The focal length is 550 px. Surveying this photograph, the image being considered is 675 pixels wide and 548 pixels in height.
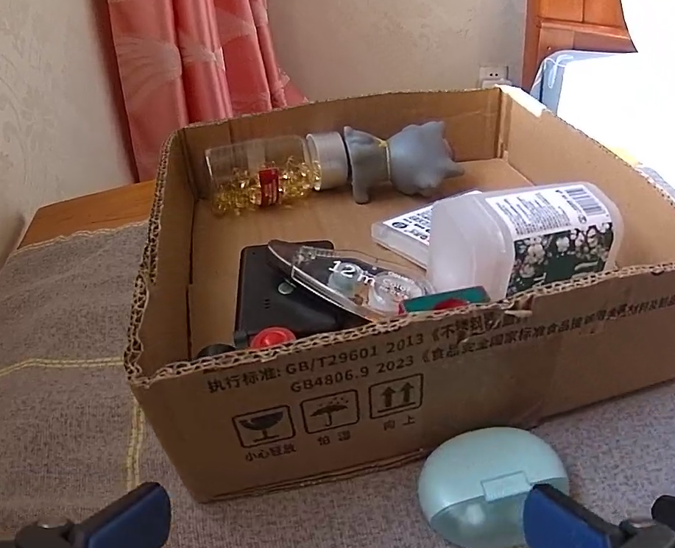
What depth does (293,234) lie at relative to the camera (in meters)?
0.342

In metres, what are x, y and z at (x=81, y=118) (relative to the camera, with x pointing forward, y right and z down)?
(0.633, -0.325, -0.209)

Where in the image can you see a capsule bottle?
(266, 174)

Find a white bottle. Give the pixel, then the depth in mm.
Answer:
[531,233], 216 mm

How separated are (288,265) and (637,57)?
130.5 centimetres

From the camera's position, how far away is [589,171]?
0.997 ft

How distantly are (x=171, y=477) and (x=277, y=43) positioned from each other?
1.273m

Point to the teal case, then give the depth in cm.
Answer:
[490, 487], 18.1 cm

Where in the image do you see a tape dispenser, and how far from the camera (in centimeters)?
[354, 285], 25.7 centimeters

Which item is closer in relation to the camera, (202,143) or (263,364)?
(263,364)

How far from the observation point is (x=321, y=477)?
0.210 meters

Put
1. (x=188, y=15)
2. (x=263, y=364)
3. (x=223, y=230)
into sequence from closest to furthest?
(x=263, y=364), (x=223, y=230), (x=188, y=15)

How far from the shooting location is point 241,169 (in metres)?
0.348

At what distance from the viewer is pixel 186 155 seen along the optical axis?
0.365 metres

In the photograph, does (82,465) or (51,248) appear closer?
(82,465)

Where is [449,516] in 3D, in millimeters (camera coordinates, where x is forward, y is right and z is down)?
(179, 40, 85)

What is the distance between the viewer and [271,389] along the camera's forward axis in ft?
0.571

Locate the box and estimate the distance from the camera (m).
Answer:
(428, 380), 0.189 m

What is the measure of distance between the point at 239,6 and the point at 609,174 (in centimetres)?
82.6

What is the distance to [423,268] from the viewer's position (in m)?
0.297

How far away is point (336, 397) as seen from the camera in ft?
0.601

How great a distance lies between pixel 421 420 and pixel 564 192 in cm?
12.3
